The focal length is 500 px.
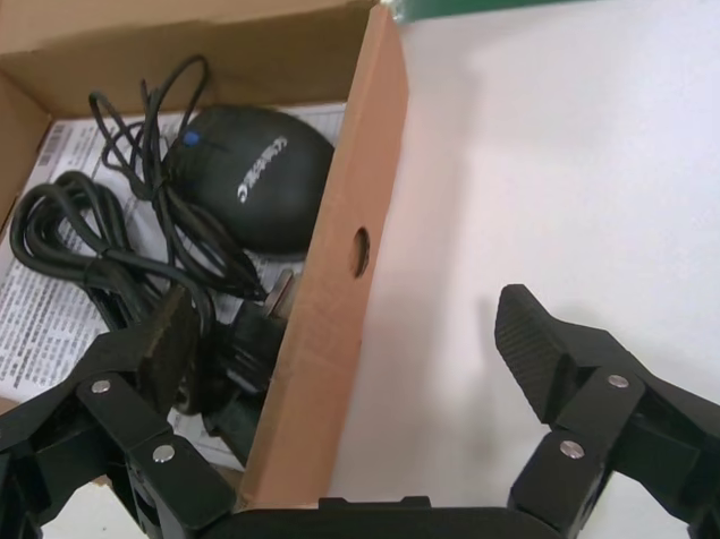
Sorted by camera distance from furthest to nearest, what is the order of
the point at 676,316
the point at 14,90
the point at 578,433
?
the point at 14,90
the point at 676,316
the point at 578,433

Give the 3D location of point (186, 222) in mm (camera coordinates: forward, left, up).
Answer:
(195, 70, 19)

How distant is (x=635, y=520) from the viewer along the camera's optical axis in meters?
0.158

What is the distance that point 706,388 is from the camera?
16.2cm

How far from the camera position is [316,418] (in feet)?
0.528

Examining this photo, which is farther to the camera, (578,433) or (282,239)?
(282,239)

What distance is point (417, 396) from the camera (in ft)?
0.612

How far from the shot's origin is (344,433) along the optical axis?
19.0 cm

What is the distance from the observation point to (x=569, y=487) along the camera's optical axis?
0.076 m

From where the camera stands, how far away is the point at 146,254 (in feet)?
0.797

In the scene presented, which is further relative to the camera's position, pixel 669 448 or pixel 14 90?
pixel 14 90

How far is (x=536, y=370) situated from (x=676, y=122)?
12.1 cm

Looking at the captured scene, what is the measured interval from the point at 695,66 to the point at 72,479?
0.778 feet

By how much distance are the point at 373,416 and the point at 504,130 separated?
126 millimetres

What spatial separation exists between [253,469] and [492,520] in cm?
7.7

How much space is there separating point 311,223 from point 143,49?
0.133m

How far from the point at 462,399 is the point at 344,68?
0.481ft

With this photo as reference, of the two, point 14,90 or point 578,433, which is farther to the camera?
point 14,90

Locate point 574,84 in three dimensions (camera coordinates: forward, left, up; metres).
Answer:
(0.204, -0.084, 0.074)

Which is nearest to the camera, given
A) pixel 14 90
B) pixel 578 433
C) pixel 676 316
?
pixel 578 433

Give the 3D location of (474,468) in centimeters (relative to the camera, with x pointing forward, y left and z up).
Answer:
(17.4, -3.9, -6.9)

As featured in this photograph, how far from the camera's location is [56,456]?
8.8 centimetres

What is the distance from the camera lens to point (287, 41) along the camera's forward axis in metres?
0.211
